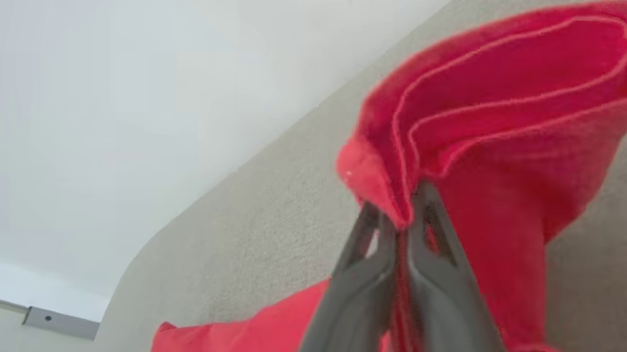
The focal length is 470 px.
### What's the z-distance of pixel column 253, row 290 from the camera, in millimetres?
407mm, roughly.

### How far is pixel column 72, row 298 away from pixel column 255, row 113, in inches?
My estimate is 31.5in.

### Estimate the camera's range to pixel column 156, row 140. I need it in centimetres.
It's roughly 75.9cm from the lens.

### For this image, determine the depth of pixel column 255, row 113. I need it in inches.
It's roughly 26.5in from the lens.

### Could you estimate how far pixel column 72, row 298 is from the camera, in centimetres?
About 120.5cm from the camera.

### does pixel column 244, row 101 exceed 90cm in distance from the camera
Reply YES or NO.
NO

